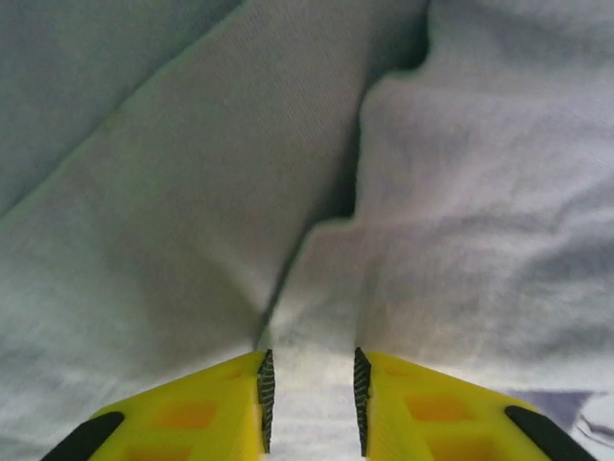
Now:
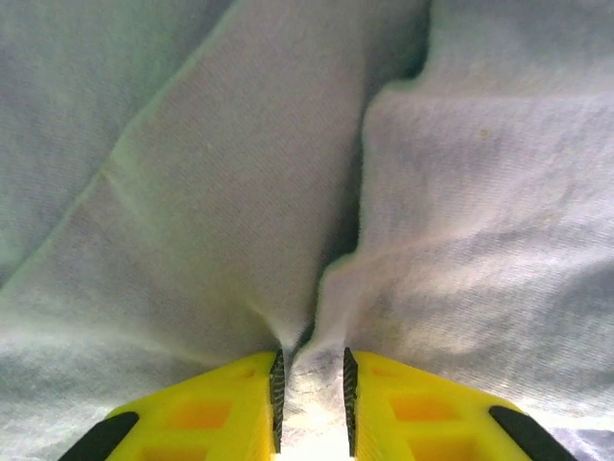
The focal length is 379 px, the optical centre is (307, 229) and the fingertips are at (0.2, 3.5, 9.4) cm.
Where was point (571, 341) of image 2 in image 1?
[523, 320]
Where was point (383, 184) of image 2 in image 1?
[376, 162]
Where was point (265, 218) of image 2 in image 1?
[264, 175]
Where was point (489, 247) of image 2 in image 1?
[453, 229]
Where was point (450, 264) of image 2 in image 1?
[422, 243]
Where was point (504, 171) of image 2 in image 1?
[470, 161]
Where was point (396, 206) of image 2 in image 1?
[386, 183]
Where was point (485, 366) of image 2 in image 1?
[459, 345]
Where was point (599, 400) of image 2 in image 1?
[543, 368]
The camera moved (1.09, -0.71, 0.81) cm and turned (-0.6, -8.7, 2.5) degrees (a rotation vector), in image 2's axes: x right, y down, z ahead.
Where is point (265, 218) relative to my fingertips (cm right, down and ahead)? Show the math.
Match in image 1: (264, 175)
Lens distortion: small
Corrected for the turn = (264, 175) rotated by (0.6, 8.7, -2.5) degrees = (319, 172)
Parallax in x = 319 - 265 = 54 px
Pixels from centre = 319 - 307 = 12 px
Depth = (focal length * move right - pixels from centre * move ahead) / parallax = (379 * 1.09 - 12 * 0.81) / 54 = (413.11 - 9.72) / 54 = 403.39 / 54 = 7.5 cm
Right of the camera = (x - centre x) * depth / focal length = (265 - 307) * 7.5 / 379 = -0.8 cm
Down from the camera = (y - centre y) * depth / focal length = (218 - 229) * 7.5 / 379 = -0.2 cm
From the fingertips = (right, down, depth) - fingertips = (-0.8, -0.2, 7.5) - (0.2, 3.5, 9.4) = (-1.0, -3.7, -1.9) cm
Between the fingers? no
